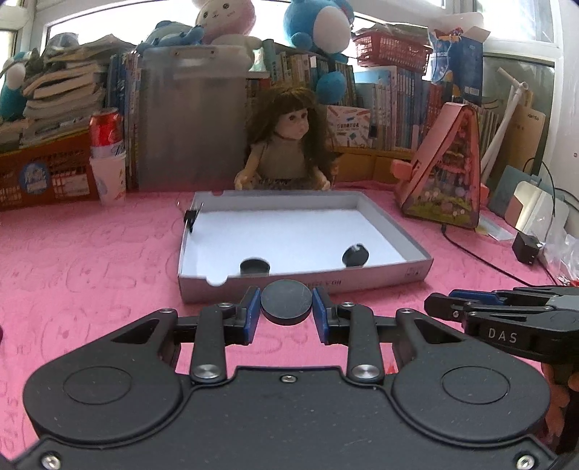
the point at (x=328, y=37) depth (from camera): 53 centimetres.
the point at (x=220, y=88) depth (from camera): 49 centimetres.
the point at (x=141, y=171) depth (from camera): 49 centimetres.
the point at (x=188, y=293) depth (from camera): 25 centimetres.
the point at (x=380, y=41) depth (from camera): 55 centimetres.
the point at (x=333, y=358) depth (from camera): 22 centimetres.
